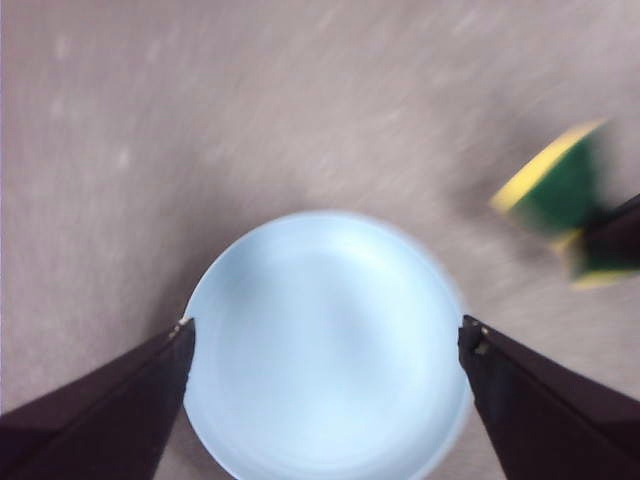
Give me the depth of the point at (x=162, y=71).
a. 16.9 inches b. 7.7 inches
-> a. 16.9 inches
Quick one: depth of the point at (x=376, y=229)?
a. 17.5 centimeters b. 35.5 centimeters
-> b. 35.5 centimeters
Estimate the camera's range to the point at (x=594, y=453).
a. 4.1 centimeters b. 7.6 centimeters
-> b. 7.6 centimeters
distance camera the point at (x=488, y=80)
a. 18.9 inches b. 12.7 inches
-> a. 18.9 inches
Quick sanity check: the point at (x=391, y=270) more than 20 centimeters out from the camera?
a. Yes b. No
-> a. Yes
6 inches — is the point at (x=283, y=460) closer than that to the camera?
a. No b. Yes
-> a. No
